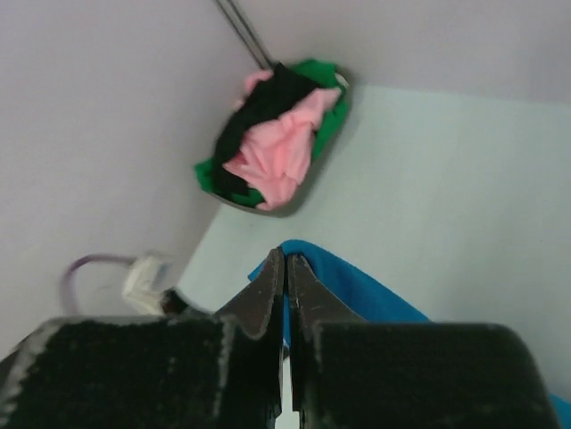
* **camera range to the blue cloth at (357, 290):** 183 millimeters
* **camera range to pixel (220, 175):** 739 millimeters
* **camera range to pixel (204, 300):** 720 millimeters
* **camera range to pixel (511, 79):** 566 millimeters
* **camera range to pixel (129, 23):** 592 millimeters
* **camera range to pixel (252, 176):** 693 millimeters
